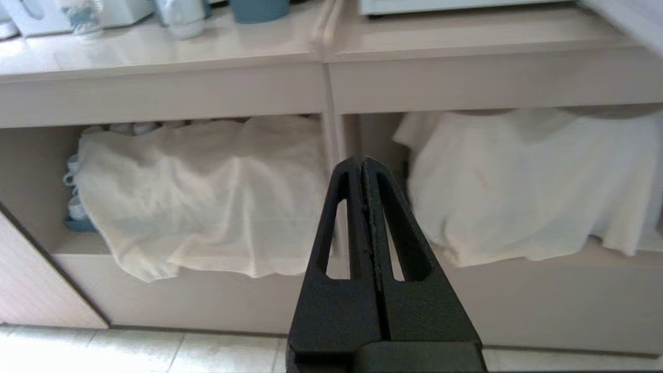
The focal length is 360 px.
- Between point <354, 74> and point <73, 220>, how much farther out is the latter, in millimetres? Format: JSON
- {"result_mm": 452}
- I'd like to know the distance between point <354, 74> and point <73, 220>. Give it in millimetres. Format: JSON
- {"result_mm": 927}
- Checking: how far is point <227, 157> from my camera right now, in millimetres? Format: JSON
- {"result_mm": 851}
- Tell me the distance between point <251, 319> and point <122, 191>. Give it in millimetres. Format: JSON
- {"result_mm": 509}
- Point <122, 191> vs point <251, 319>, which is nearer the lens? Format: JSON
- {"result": "point <122, 191>"}
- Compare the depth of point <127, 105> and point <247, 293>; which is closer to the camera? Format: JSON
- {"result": "point <127, 105>"}
